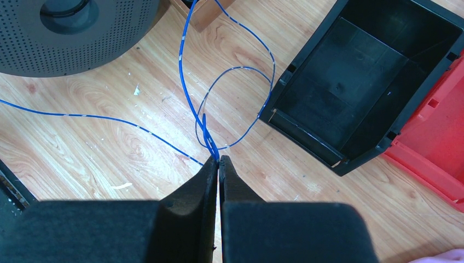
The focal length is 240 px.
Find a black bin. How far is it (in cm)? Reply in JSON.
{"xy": [382, 47], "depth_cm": 29.3}
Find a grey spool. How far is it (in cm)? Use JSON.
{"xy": [52, 46], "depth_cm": 25.8}
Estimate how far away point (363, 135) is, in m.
0.264
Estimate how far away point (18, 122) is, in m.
0.361
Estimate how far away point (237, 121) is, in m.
0.317
